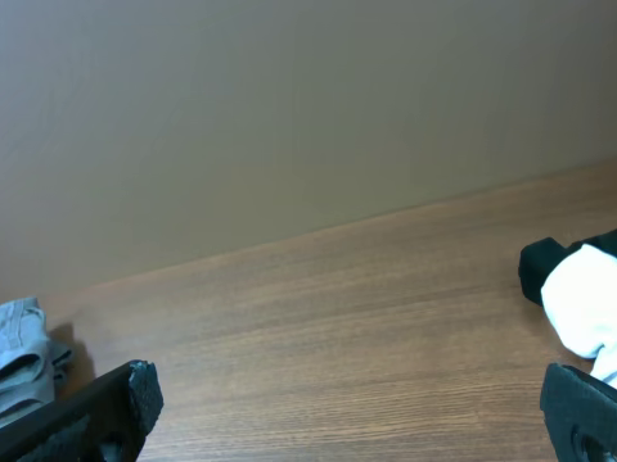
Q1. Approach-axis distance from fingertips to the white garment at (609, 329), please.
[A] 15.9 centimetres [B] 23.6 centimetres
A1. [A]

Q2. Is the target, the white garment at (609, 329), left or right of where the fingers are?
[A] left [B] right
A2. [B]

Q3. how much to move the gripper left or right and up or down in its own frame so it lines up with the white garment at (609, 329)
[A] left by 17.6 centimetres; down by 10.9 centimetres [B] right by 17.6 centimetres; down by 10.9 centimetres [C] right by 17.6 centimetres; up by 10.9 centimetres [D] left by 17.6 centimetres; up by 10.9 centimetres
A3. [B]

